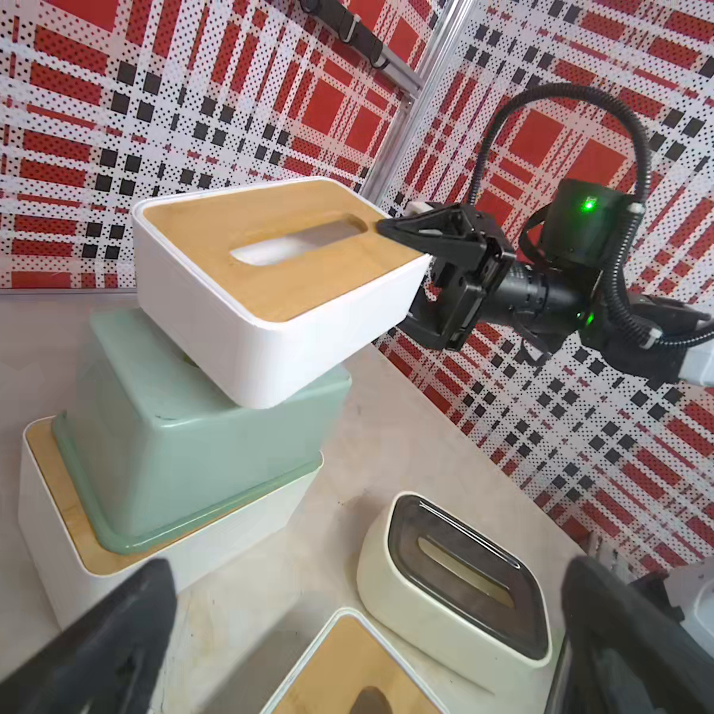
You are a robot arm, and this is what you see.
When the bottom box at (81, 571) is moved to the mint-green squarish box at (169, 454), is the motion up or down in the image?
up
State whether the gripper appears to the left or right of the bottom box at (81, 571) in the photo.
right
Is the mint-green squarish box at (169, 454) to the right of the gripper? Reply YES or NO.
NO
